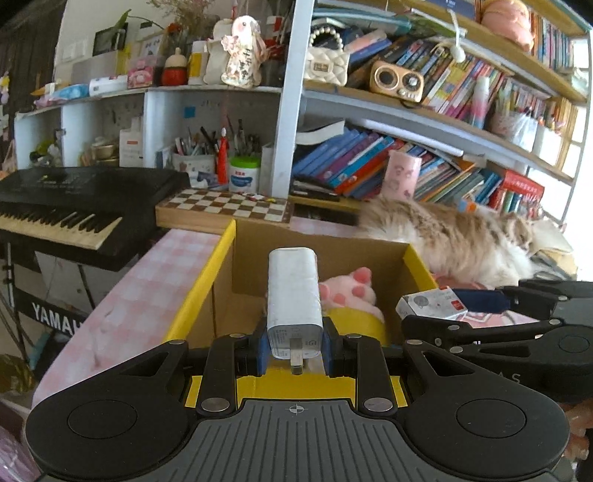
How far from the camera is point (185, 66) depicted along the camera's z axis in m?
0.576

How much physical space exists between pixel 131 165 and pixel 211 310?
70.1 centimetres

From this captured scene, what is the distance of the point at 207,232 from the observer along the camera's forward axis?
527mm

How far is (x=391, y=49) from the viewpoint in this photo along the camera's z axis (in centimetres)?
53.9

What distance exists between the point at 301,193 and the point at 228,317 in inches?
16.42

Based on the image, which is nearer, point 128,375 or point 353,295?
point 128,375

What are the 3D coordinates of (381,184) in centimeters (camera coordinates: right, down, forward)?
(22.2, -15.0, 69.7)

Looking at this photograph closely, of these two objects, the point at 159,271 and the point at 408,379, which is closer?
the point at 408,379

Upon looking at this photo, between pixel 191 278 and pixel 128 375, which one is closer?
pixel 128 375

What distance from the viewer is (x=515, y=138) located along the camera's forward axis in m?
0.517

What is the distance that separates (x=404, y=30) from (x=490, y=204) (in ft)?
1.795

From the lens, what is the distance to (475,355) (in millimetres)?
99

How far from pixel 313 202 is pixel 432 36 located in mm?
542

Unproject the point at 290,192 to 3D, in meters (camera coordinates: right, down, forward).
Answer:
(-0.015, -0.119, 0.678)

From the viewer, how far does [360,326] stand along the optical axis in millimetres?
247

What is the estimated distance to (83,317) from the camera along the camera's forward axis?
708 millimetres

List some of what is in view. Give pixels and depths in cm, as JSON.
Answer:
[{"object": "open yellow cardboard box", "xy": [200, 293], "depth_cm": 21.4}, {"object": "pink checked tablecloth", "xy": [144, 282], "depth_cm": 37.0}, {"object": "white charger plug", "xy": [293, 293], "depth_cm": 12.5}]

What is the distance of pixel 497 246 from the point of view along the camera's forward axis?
0.510 meters
